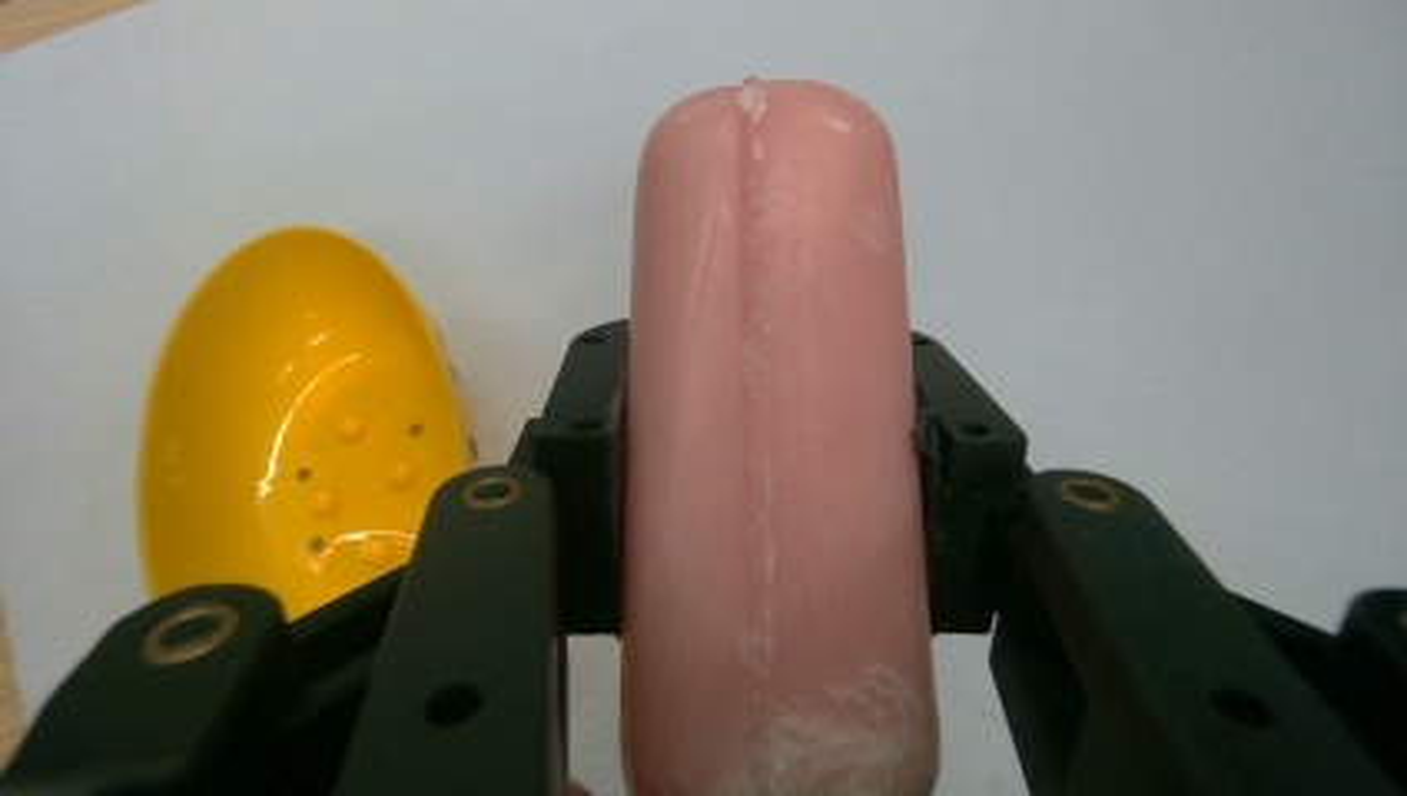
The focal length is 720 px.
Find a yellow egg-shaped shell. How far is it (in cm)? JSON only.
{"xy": [300, 426], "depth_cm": 19.8}
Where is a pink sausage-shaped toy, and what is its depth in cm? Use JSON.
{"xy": [764, 213], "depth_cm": 8.6}
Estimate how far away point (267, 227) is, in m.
0.254
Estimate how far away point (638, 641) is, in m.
0.080
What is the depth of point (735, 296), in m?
0.084
